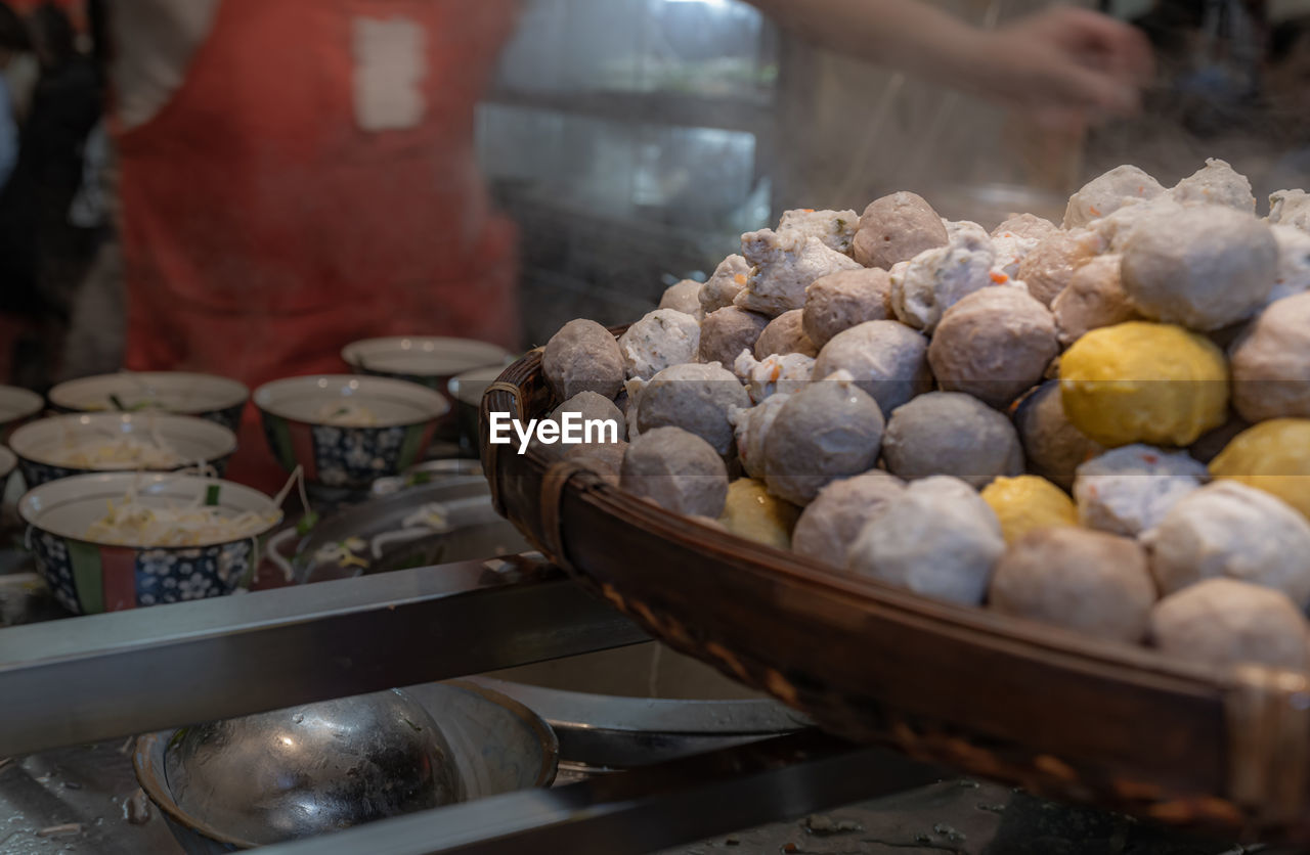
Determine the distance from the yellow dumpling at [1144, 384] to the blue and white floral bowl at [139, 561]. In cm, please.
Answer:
46.4 centimetres
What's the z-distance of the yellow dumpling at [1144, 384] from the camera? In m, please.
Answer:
0.457 metres
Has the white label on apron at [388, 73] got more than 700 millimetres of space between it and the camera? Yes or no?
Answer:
yes
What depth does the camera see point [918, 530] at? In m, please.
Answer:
0.434 metres
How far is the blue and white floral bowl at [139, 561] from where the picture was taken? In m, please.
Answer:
0.704 metres
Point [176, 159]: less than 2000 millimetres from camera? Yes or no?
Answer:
yes
